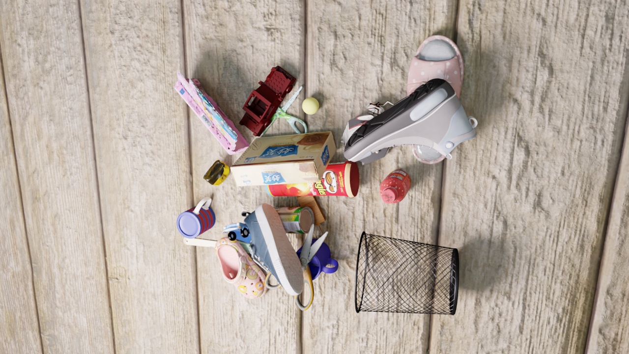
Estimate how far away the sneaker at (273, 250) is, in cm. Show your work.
Edge pixels: (257, 208), (297, 295)
Real size across the line of sight: about 22.5 cm
Apparent size = sqrt((297 - 257)^2 + (295 - 208)^2) = 96 px
Focal length: about 450 px
Depth = focal length * real size / apparent size = 450 * 22.5 / 96 = 105.5 cm
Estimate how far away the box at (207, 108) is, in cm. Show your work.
Edge pixels: (177, 73), (242, 152)
Real size across the line of sight: about 24.9 cm
Apparent size = sqrt((242 - 177)^2 + (152 - 73)^2) = 102 px
Depth = focal length * real size / apparent size = 450 * 24.9 / 102 = 109.9 cm
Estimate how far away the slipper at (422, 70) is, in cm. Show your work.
Edge pixels: (443, 35), (418, 161)
Real size across the line of sight: about 27.3 cm
Apparent size = sqrt((443 - 418)^2 + (161 - 35)^2) = 128 px
Depth = focal length * real size / apparent size = 450 * 27.3 / 128 = 96.0 cm
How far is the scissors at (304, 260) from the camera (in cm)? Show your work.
Edge pixels: (313, 225), (270, 288)
Real size across the line of sight: about 18.4 cm
Apparent size = sqrt((313 - 270)^2 + (288 - 225)^2) = 76 px
Depth = focal length * real size / apparent size = 450 * 18.4 / 76 = 108.9 cm
